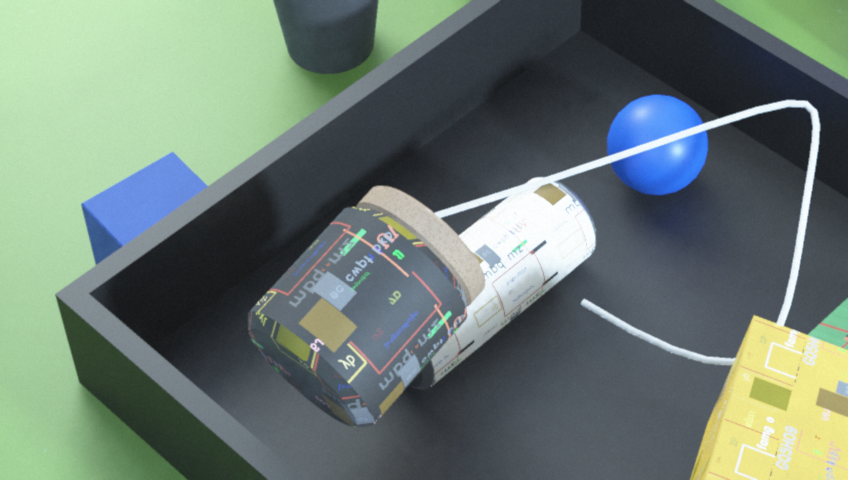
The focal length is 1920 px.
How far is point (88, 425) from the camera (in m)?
1.01
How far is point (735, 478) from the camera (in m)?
0.83
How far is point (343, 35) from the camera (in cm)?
115.7
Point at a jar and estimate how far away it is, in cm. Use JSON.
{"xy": [367, 306], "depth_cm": 90.3}
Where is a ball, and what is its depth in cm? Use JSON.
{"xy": [663, 159], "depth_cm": 106.7}
